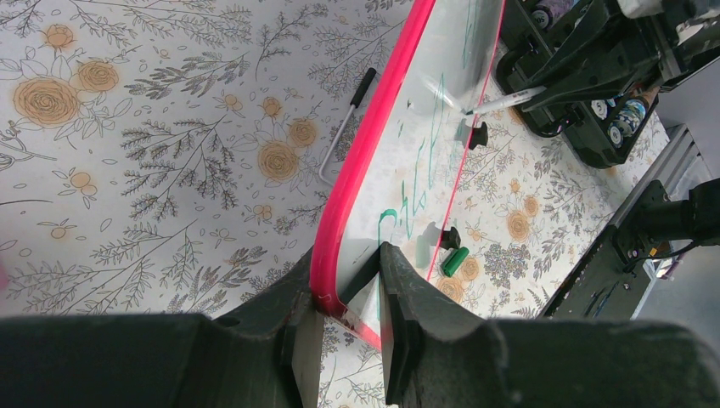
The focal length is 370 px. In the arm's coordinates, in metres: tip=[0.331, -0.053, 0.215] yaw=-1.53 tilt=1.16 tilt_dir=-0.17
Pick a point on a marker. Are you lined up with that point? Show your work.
Marker: pixel (509, 99)
Where the gripper would land, going straight down: (356, 253)
Error right in the picture ≈ 0.189 m
Error up in the picture ≈ 0.157 m
Picture right, in the arm's axes = (cos(yaw), sin(yaw)) = (cos(-1.53), sin(-1.53)) = (0.041, -0.999)
Picture up, in the arm's axes = (-sin(yaw), cos(yaw)) = (0.999, 0.041)
Move = error right × picture right + error up × picture up = 0.189 × (0.041, -0.999) + 0.157 × (0.999, 0.041) = (0.165, -0.182) m
Target = tip + move = (0.331, -0.053) + (0.165, -0.182) = (0.496, -0.235) m
Length of the move = √(0.165² + (-0.182)²) = 0.246 m
Lined up (within 0.02 m)? 0.246 ≥ 0.02, so no
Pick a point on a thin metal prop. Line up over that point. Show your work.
Thin metal prop: pixel (363, 87)
Where the gripper would land, going straight down: (356, 253)
Error right in the picture ≈ 0.093 m
Error up in the picture ≈ 0.204 m
Picture right, in the arm's axes = (cos(yaw), sin(yaw)) = (cos(-1.53), sin(-1.53)) = (0.041, -0.999)
Picture up, in the arm's axes = (-sin(yaw), cos(yaw)) = (0.999, 0.041)
Move = error right × picture right + error up × picture up = 0.093 × (0.041, -0.999) + 0.204 × (0.999, 0.041) = (0.208, -0.085) m
Target = tip + move = (0.331, -0.053) + (0.208, -0.085) = (0.539, -0.138) m
Length of the move = √(0.208² + (-0.085)²) = 0.225 m
Lined up before the move (within 0.02 m)? 0.225 ≥ 0.02, so no
